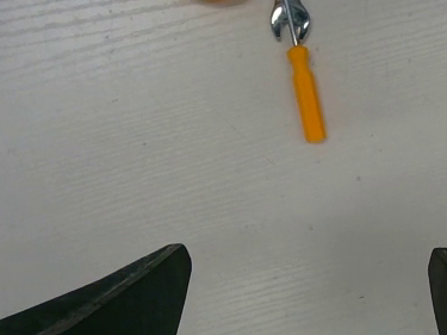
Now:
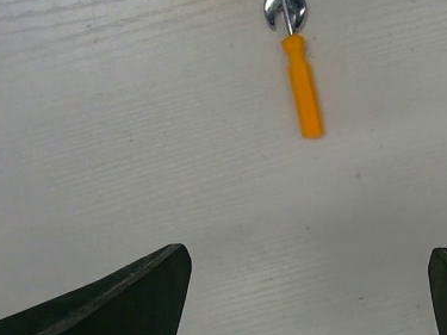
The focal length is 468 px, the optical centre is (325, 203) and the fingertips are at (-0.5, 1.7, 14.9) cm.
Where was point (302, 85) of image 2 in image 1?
[305, 92]
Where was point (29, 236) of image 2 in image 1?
[44, 236]
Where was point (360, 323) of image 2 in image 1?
[361, 321]
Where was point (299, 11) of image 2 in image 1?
[303, 24]
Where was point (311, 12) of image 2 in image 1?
[315, 25]
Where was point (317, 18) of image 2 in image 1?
[320, 30]
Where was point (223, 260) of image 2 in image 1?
[229, 259]
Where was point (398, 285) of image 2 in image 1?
[398, 284]
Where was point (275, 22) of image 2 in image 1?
[281, 33]
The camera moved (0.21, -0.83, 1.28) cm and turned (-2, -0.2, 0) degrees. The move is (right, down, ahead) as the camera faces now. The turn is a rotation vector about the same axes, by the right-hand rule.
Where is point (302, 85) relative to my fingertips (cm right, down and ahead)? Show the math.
In image 1: (305, 92)
Lens distortion: small
Corrected for the turn = (305, 92) rotated by (2, 0.2, 0) degrees = (306, 75)
Disparity in y = 75 - 85 = -10 px
Pixels from centre = 75 - 203 = -128 px
Depth = (focal length * move down - pixels from centre * move ahead) / disparity = (468 * (-0.83) - (-128) * 1.28) / (-10) = (-388.44 - (-163.84)) / (-10) = -224.6 / (-10) = 22.5 cm
Right of the camera = (x - centre x) * depth / focal length = (302 - 325) * 22.5 / 468 = -1.1 cm
Down from the camera = (y - centre y) * depth / focal length = (85 - 203) * 22.5 / 468 = -5.7 cm
Offset = (right, down, depth) - fingertips = (-1.1, -5.7, 22.5) - (-0.5, 1.7, 14.9) = (-0.6, -7.4, 7.6) cm
Between the fingers? no
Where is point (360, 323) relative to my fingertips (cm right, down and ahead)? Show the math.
In image 1: (361, 321)
Lens distortion: small
Corrected for the turn = (361, 321) rotated by (2, 0.2, 0) degrees = (362, 304)
Disparity in y = 304 - 323 = -19 px
Pixels from centre = 304 - 203 = 101 px
Depth = (focal length * move down - pixels from centre * move ahead) / disparity = (468 * (-0.83) - 101 * 1.28) / (-19) = (-388.44 - 129.28) / (-19) = -517.72 / (-19) = 27.2 cm
Right of the camera = (x - centre x) * depth / focal length = (360 - 325) * 27.2 / 468 = 2.0 cm
Down from the camera = (y - centre y) * depth / focal length = (323 - 203) * 27.2 / 468 = 7.0 cm
Offset = (right, down, depth) - fingertips = (2.0, 7.0, 27.2) - (-0.5, 1.7, 14.9) = (2.5, 5.3, 12.3) cm
Between the fingers? no
